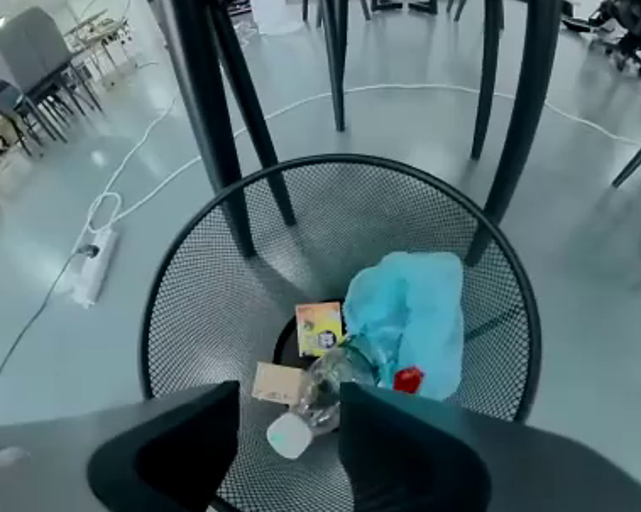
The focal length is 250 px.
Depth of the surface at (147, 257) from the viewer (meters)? about 0.518 m
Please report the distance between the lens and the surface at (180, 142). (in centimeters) about 75.0 cm
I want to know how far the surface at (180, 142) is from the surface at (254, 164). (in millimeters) about 348 mm
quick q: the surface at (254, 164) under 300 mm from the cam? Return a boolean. false
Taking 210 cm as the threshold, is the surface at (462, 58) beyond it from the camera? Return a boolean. false
